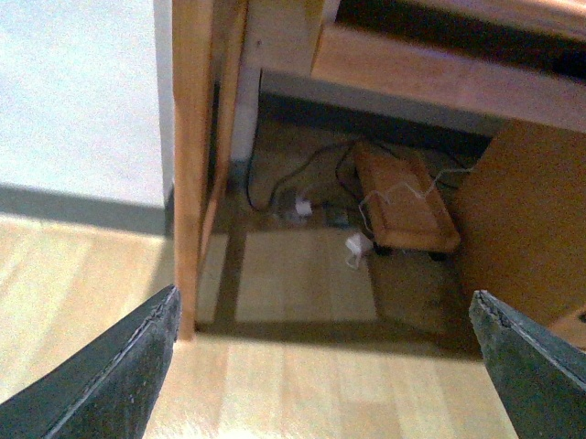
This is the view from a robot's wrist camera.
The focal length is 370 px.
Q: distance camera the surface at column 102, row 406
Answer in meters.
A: 0.067 meters
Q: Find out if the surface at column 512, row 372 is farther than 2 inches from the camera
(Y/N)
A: Y
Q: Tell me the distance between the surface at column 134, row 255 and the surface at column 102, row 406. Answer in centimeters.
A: 88.6 centimeters
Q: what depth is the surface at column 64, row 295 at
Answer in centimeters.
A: 78.0 centimeters
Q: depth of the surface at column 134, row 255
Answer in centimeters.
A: 88.0 centimeters
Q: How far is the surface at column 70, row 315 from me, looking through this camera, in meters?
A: 0.753 meters
